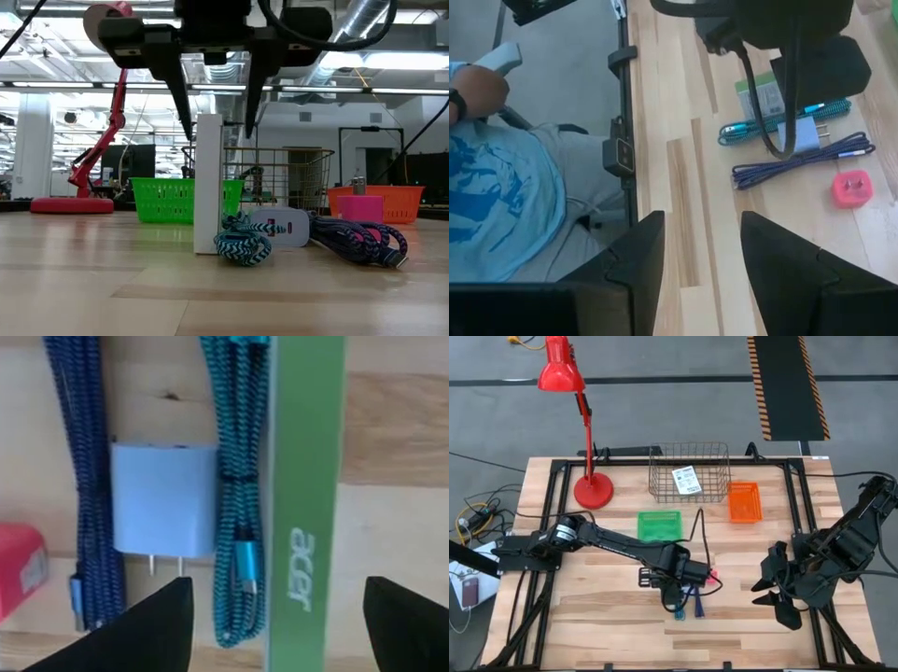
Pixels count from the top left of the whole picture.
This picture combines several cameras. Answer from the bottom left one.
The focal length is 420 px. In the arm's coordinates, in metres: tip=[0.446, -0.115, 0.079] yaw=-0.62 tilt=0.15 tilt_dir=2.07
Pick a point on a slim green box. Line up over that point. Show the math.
Slim green box: pixel (305, 520)
Going straight down, the gripper lands at: (283, 595)
Offset right in the picture ≈ 0.006 m
Offset up in the picture ≈ 0.021 m
Picture right, in the arm's axes = (cos(yaw), sin(yaw)) = (cos(-0.62), sin(-0.62)) = (0.814, -0.581)
Picture up, in the arm's axes = (-sin(yaw), cos(yaw)) = (0.581, 0.814)
Move = offset right · picture right + offset up · picture up = 0.006 · (0.814, -0.581) + 0.021 · (0.581, 0.814) = (0.017, 0.014) m
Goal = tip + move = (0.446, -0.115) + (0.017, 0.014) = (0.463, -0.101) m
Distance to move = √(0.017² + 0.014²) = 0.022 m
Lined up before moving (within 0.02 m)? 0.022 ≥ 0.02, so no
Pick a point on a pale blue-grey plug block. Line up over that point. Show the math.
Pale blue-grey plug block: pixel (162, 499)
Going straight down, the gripper lands at: (283, 595)
Offset right in the picture ≈ -0.050 m
Offset up in the picture ≈ 0.013 m
Picture right, in the arm's axes = (cos(yaw), sin(yaw)) = (cos(-0.62), sin(-0.62)) = (0.814, -0.581)
Picture up, in the arm's axes = (-sin(yaw), cos(yaw)) = (0.581, 0.814)
Move = offset right · picture right + offset up · picture up = -0.050 · (0.814, -0.581) + 0.013 · (0.581, 0.814) = (-0.033, 0.040) m
Goal = tip + move = (0.446, -0.115) + (-0.033, 0.040) = (0.413, -0.075) m
Distance to move = √((-0.033)² + 0.040²) = 0.052 m
Lined up before moving (within 0.02 m)? 0.052 ≥ 0.02, so no
